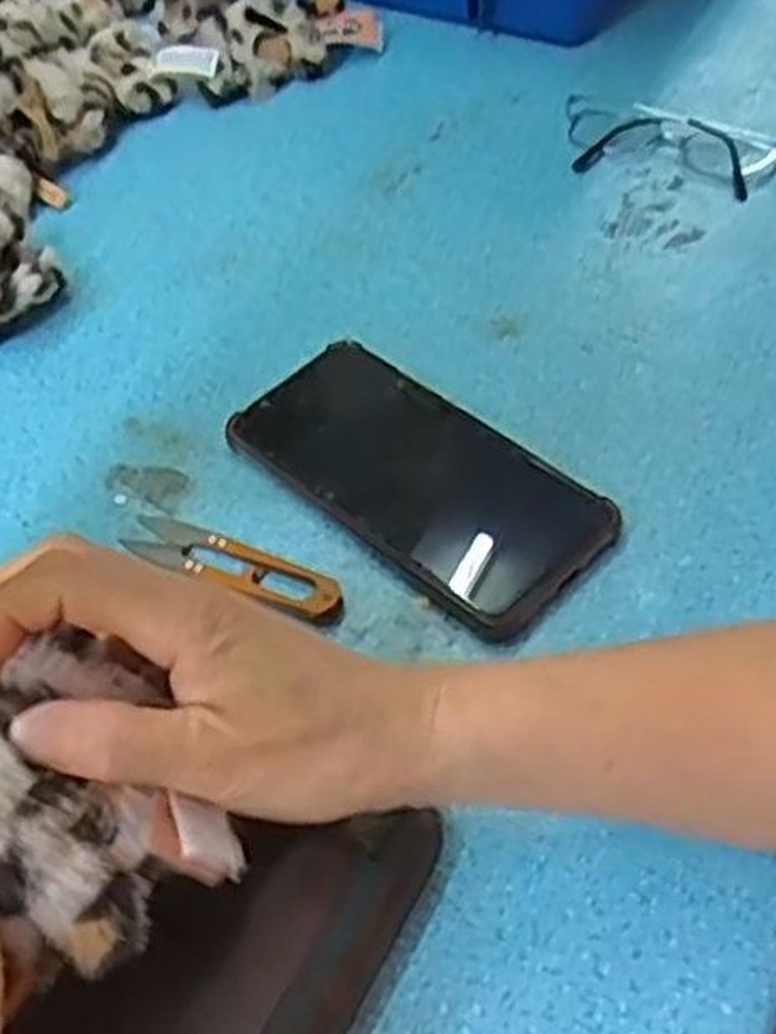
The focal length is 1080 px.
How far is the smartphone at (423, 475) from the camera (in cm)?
45.7
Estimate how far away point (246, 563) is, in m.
0.437
